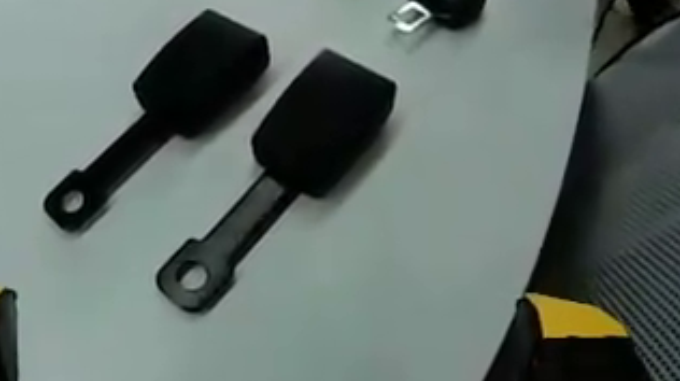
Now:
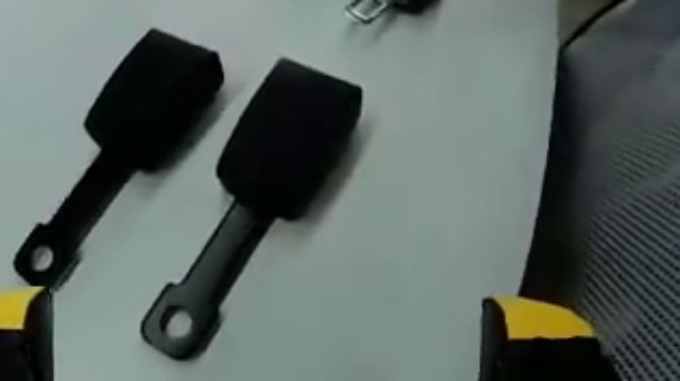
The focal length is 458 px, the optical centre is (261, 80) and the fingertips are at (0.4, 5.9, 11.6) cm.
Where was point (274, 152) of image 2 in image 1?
[307, 133]
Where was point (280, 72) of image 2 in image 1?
[322, 61]
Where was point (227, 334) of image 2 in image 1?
[239, 294]
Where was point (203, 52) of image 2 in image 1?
[253, 35]
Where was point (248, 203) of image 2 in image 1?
[277, 176]
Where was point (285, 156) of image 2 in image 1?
[317, 137]
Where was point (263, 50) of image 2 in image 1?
[308, 41]
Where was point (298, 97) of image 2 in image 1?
[335, 86]
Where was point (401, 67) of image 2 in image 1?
[437, 75]
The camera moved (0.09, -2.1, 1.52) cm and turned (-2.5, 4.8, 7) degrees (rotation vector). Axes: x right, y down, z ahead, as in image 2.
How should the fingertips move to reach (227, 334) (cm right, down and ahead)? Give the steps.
Match in image 1: (239, 294)
Lens distortion: too large to triangulate
Estimated depth ≈ 17.7 cm
Right of the camera ≈ -1.5 cm
Down from the camera ≈ 11.1 cm
From the fingertips = (right, down, depth) - fingertips = (-1.5, 11.1, 17.7) - (0.4, 5.9, 11.6) = (-1.9, 5.2, 6.1) cm
Is that point where the fingertips would close? no
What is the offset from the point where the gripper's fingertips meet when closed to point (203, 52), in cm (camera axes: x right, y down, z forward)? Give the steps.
Match in image 1: (253, 35)
Lens distortion: small
Corrected for the turn = (253, 35) rotated by (2.5, -4.8, -7) degrees = (208, 18)
Shift in y = 18 - 52 = -34 px
Pixels from centre = 18 - 80 = -62 px
Depth = (focal length * move down - pixels from centre * move ahead) / shift = (458 * (-2.1) - (-62) * 1.52) / (-34) = (-961.8 - (-94.24)) / (-34) = -867.56 / (-34) = 25.5 cm
Right of the camera = (x - centre x) * depth / focal length = (203 - 261) * 25.5 / 458 = -3.2 cm
Down from the camera = (y - centre y) * depth / focal length = (52 - 80) * 25.5 / 458 = -1.6 cm
From the fingertips = (right, down, depth) - fingertips = (-3.2, -1.6, 25.5) - (0.4, 5.9, 11.6) = (-3.6, -7.5, 13.9) cm
Is that point where the fingertips would close? no
